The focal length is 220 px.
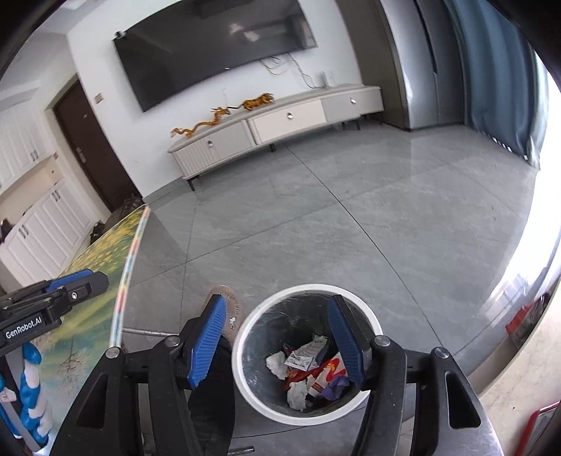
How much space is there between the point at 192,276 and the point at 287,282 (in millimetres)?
456

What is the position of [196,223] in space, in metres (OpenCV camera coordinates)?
(-0.489, -0.127, 1.245)

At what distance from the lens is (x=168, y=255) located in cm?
110.9

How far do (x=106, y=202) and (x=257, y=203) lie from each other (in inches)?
100.36

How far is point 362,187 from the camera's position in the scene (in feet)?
3.30

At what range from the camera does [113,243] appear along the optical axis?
36.6 centimetres

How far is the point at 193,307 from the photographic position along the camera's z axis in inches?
30.93

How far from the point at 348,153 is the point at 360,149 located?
0.344 ft

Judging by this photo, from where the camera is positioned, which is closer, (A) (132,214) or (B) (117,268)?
(B) (117,268)

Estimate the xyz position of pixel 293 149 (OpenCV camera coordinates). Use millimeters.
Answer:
(137, -762, 1622)

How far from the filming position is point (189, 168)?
5.004 feet

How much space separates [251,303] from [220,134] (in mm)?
1276

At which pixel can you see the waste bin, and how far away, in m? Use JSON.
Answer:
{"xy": [306, 354], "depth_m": 0.392}

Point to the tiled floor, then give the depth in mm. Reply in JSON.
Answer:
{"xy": [315, 217], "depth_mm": 945}

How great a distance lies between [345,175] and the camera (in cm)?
112.9

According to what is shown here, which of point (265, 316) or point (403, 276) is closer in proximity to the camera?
point (265, 316)

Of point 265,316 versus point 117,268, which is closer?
point 117,268

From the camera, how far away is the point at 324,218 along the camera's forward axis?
3.022ft

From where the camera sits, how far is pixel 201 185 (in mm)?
1685
